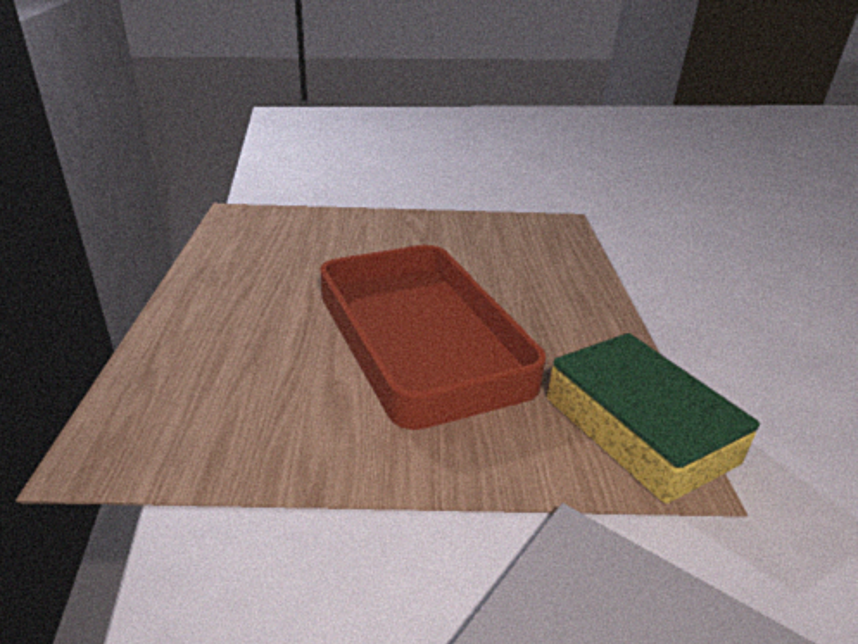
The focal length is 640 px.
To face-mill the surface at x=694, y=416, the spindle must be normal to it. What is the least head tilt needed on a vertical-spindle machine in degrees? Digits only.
0
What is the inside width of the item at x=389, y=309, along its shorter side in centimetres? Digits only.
10.7
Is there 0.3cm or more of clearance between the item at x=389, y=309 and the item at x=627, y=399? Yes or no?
yes
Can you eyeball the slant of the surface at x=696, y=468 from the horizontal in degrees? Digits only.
89
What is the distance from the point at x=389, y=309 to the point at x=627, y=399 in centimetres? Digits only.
21.4
